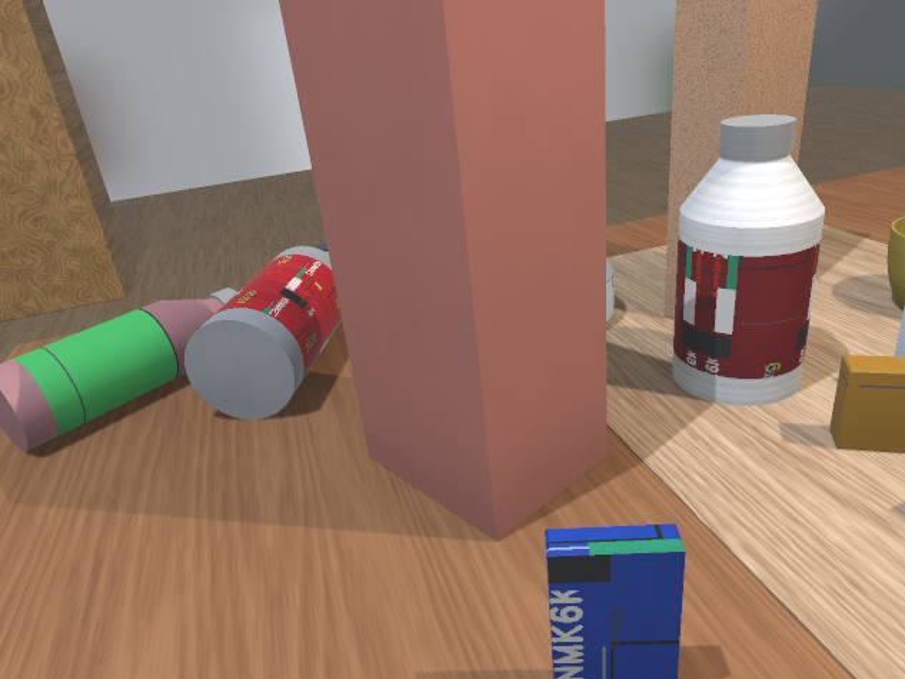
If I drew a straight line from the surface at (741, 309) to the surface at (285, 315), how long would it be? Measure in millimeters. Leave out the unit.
224
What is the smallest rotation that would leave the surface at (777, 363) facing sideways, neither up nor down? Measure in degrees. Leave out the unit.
0
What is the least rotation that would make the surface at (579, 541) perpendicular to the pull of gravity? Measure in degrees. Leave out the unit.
0
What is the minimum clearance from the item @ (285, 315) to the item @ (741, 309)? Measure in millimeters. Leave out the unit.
192
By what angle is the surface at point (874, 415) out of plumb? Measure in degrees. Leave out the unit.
0
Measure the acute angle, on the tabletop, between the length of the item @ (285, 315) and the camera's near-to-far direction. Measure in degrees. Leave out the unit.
10
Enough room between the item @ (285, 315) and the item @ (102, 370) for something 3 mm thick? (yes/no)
Yes.
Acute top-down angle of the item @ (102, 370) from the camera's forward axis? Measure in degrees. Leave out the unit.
41
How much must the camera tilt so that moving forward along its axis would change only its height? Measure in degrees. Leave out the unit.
64
